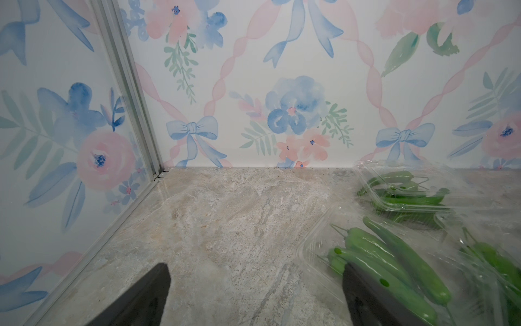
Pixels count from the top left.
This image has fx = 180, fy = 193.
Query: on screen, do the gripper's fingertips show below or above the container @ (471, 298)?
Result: above
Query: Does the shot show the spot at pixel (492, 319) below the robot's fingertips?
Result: yes
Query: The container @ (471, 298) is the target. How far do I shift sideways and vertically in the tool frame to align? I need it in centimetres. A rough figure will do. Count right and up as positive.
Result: (27, -15)
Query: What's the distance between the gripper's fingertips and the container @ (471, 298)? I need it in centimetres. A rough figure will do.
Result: 32
